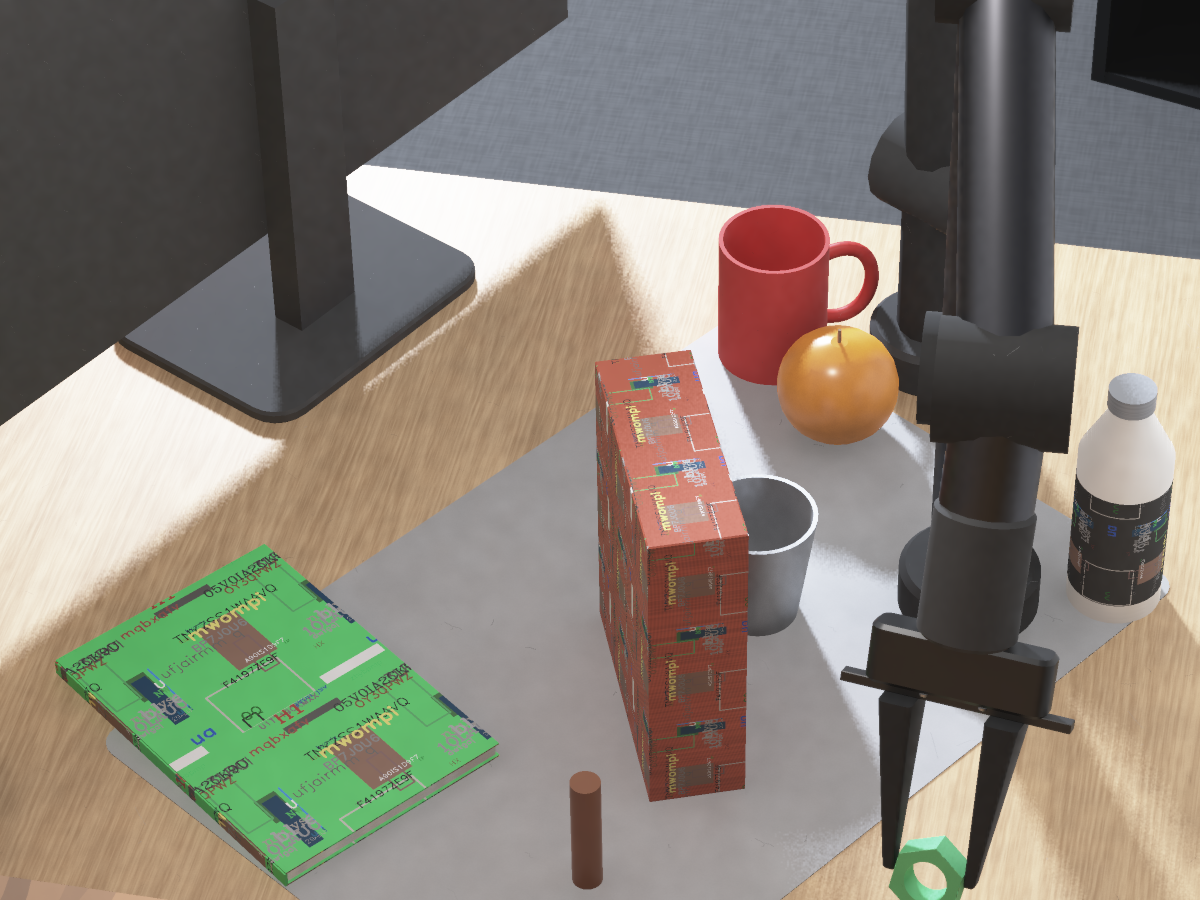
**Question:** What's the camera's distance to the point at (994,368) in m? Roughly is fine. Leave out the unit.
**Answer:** 2.1

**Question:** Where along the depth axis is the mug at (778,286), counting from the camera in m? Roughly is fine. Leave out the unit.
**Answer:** 2.6

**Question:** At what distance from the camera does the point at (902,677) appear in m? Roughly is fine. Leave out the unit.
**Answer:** 2.2

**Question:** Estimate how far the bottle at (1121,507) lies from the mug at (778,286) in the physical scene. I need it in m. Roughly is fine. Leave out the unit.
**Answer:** 0.3

